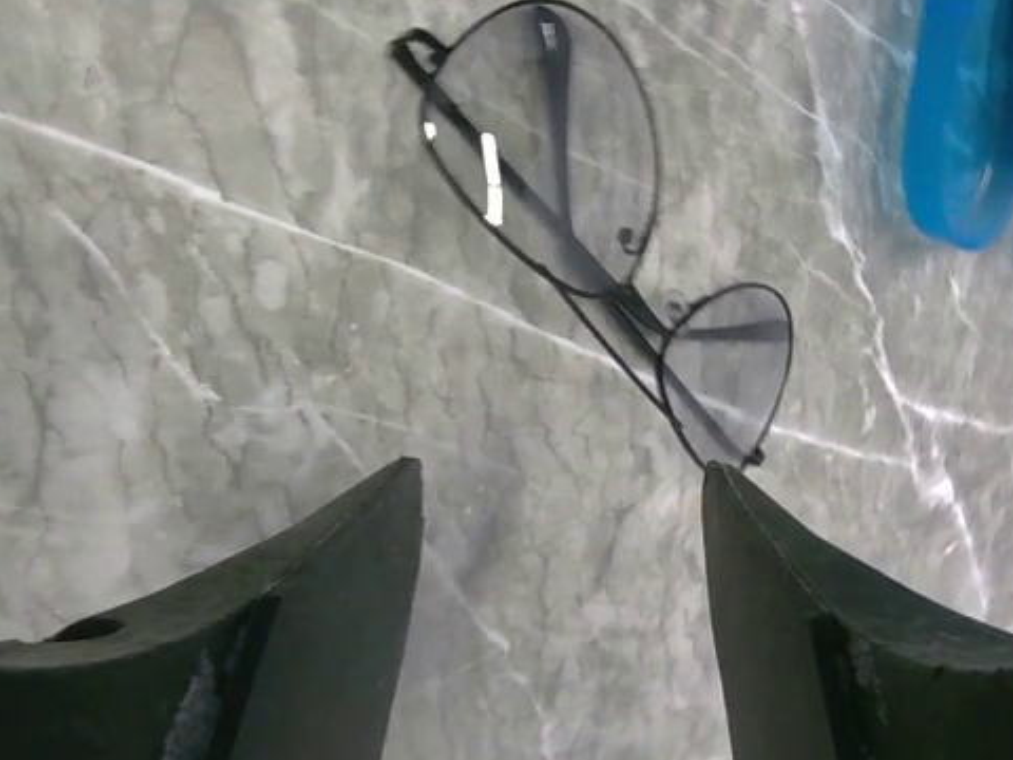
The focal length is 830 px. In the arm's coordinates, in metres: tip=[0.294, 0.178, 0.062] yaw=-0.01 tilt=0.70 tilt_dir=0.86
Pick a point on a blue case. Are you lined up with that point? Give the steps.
Blue case: at (978, 119)
Spot straight below the gripper: (455, 390)
Gap right in the image ≈ 0.160 m
Gap up in the image ≈ 0.056 m
Image right, in the arm's axes = (cos(yaw), sin(yaw)) = (cos(-0.01), sin(-0.01)) = (1.000, -0.010)
Image up, in the arm's axes = (-sin(yaw), cos(yaw)) = (0.010, 1.000)
Move = gap right × image right + gap up × image up = 0.160 × (1.000, -0.010) + 0.056 × (0.010, 1.000) = (0.161, 0.054) m
New position = tip + move = (0.294, 0.178) + (0.161, 0.054) = (0.455, 0.232) m
Distance to move = √(0.161² + 0.054²) = 0.170 m
Lined up (within 0.02 m)? 0.170 ≥ 0.02, so no
